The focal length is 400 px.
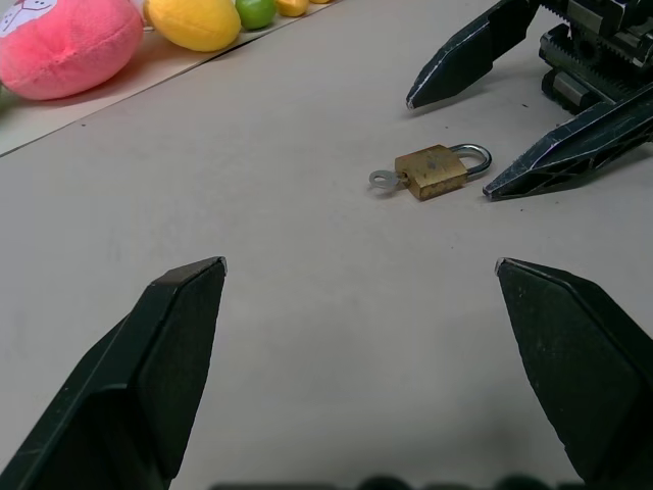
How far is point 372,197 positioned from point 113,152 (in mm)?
144

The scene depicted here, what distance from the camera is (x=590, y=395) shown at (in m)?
0.067

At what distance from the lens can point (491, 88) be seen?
226mm

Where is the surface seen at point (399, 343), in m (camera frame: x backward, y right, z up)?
(-0.129, 0.023, -0.031)

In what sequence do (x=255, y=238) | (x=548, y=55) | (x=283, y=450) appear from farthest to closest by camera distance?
(x=548, y=55) > (x=255, y=238) > (x=283, y=450)

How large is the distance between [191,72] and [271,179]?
0.446 feet

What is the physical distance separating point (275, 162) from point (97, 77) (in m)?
0.146

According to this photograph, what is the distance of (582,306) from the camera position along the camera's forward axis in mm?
70

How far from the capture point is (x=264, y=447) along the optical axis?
10.8 centimetres

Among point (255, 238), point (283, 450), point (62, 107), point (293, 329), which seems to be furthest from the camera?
point (62, 107)

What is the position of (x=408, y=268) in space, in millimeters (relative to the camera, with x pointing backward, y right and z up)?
(-149, 31, -8)

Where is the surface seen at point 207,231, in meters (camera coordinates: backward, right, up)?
(-0.170, -0.050, 0.006)

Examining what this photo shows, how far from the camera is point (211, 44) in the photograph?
271 millimetres

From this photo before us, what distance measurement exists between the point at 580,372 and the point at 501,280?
3.2cm

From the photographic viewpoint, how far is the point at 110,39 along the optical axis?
0.791 feet

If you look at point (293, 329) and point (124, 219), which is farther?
point (124, 219)

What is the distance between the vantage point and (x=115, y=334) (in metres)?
0.066

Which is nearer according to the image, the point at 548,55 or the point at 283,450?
the point at 283,450

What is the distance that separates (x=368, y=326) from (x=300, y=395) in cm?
3.2

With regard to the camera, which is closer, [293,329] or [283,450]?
[283,450]

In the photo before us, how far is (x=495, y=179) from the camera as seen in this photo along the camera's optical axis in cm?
16.8

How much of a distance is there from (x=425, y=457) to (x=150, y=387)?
0.077 m

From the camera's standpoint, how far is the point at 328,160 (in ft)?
0.637
